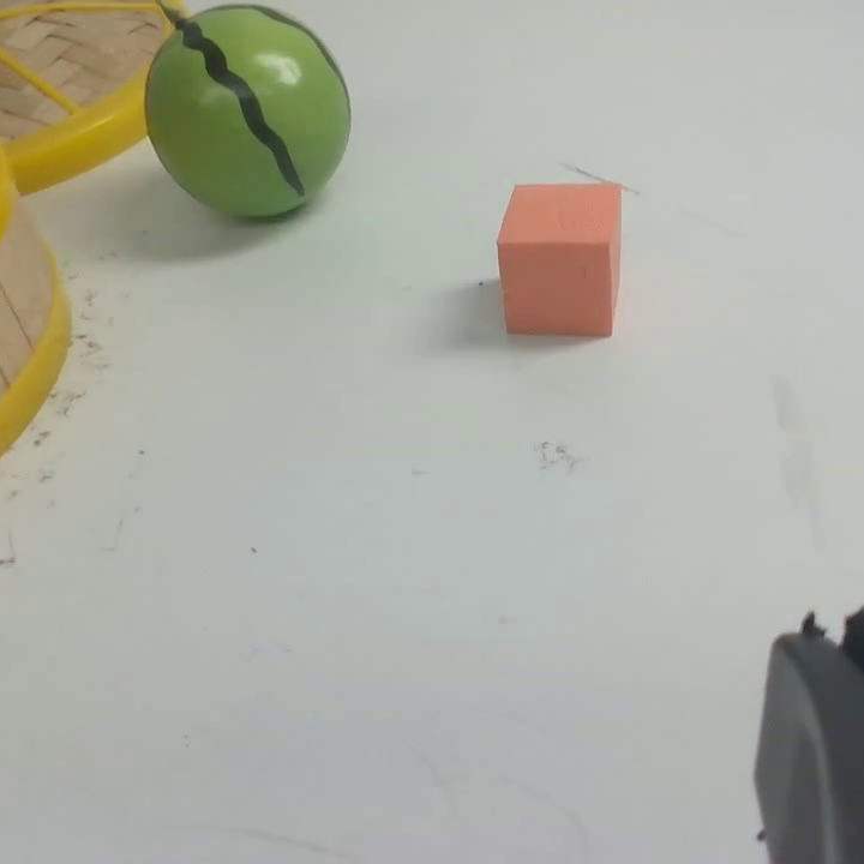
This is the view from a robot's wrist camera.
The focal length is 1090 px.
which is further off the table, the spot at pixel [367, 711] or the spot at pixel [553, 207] the spot at pixel [553, 207]
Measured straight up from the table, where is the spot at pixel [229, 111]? 55 mm
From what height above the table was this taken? 216 mm
